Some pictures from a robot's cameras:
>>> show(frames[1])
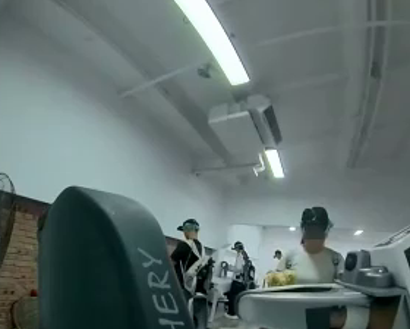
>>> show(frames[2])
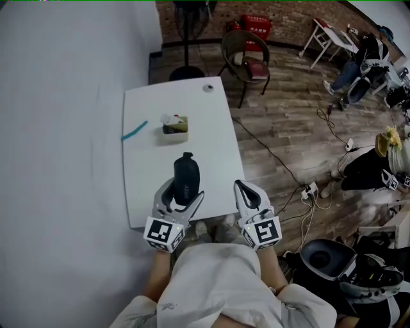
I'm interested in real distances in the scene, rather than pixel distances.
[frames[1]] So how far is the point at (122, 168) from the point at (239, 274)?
335 cm
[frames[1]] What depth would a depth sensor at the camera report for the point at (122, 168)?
265 cm
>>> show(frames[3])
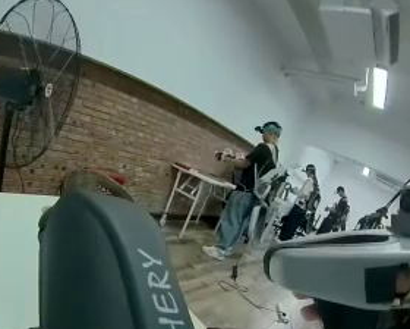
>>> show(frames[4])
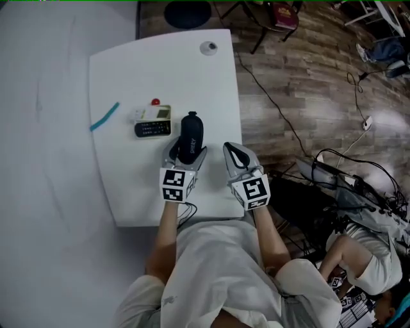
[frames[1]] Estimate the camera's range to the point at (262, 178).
571 cm
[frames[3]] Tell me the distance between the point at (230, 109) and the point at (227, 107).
7 cm
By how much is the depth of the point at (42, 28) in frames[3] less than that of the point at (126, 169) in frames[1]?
152 cm
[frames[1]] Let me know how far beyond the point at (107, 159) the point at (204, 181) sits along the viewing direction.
244 cm
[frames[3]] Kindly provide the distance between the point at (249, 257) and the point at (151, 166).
170 cm
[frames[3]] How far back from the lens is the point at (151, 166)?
240 cm
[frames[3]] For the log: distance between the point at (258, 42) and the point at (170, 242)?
285 cm
